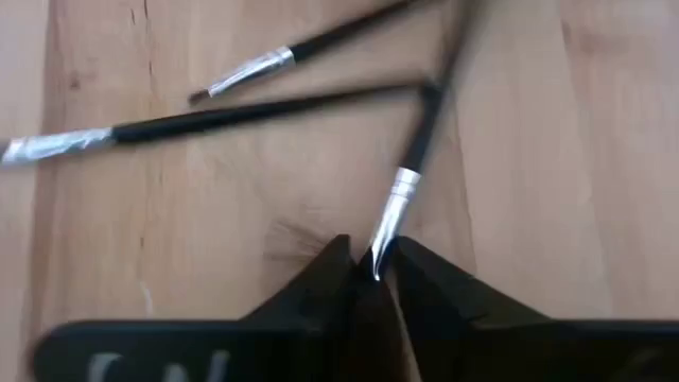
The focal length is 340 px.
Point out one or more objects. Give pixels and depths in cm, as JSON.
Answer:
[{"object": "silver ferrule", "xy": [408, 174], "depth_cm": 10.4}]

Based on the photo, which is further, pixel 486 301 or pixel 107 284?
pixel 107 284

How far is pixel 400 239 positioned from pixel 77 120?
101 millimetres

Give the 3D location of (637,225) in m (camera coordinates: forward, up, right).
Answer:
(0.107, -0.010, 0.093)

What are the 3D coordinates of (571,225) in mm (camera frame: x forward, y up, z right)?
(105, -10, 71)

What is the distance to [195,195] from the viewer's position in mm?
99

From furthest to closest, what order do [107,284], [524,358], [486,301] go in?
[107,284] > [486,301] > [524,358]

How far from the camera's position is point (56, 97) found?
9.9cm

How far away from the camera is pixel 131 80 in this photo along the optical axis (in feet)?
0.332

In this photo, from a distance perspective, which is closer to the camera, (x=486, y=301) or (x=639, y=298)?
(x=486, y=301)

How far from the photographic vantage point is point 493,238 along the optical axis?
103mm

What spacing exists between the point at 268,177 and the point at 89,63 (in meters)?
0.063

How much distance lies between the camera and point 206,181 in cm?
10.0

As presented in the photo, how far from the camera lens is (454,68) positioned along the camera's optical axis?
0.108m

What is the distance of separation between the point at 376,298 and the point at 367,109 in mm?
56

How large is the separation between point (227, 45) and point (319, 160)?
4.5 centimetres

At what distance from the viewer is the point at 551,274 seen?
0.103 m

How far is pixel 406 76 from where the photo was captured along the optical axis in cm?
10.7
